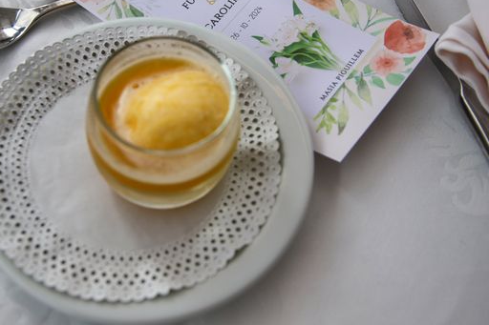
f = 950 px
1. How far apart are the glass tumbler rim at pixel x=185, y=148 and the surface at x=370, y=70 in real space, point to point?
14.5 centimetres
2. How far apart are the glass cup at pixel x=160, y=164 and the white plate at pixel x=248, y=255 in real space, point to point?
6.1 centimetres
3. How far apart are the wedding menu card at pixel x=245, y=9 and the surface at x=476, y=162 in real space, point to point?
14.9 centimetres
